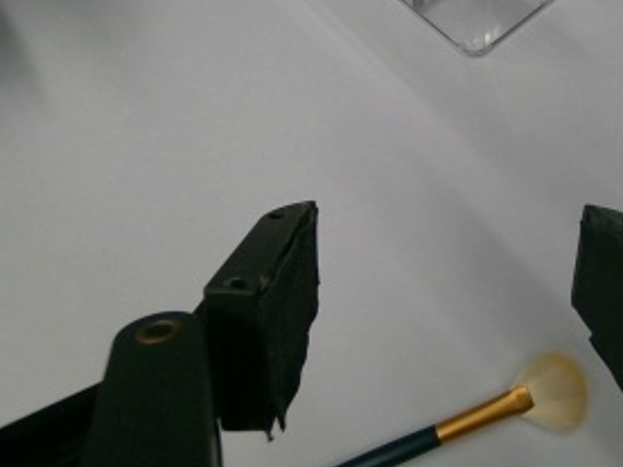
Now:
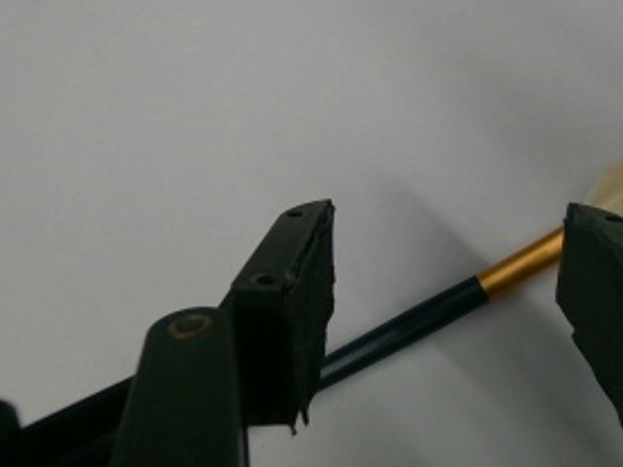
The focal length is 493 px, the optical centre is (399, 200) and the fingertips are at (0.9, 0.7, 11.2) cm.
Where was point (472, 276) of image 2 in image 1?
[431, 425]
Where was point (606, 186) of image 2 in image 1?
[531, 370]
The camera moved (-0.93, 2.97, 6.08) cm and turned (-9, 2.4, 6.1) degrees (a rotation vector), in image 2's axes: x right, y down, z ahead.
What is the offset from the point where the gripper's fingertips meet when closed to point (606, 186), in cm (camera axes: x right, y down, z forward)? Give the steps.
Same point in image 1: (531, 370)
Lens distortion: small
With the camera's turn undone = (531, 370) rotated by (9, -2.4, -6.1) degrees = (517, 273)
Shift in x = 517 − 606 = -89 px
Pixels from centre = 517 − 399 = 118 px
Depth = (focal length × move right − pixels from centre × move ahead) ÷ shift = (493 × (-0.93) − 118 × 6.08) ÷ (-89) = (-458.49 − 717.44) ÷ (-89) = -1175.93 ÷ (-89) = 13.2 cm
Right of the camera = (x − centre x) × depth ÷ focal length = (606 − 399) × 13.2 ÷ 493 = 5.5 cm
Down from the camera = (y − centre y) × depth ÷ focal length = (186 − 200) × 13.2 ÷ 493 = -0.4 cm
From the fingertips = (right, down, depth) − fingertips = (5.5, -0.4, 13.2) − (0.9, 0.7, 11.2) = (4.6, -1.1, 2.0) cm
Would closing now pinch that exact spot? no
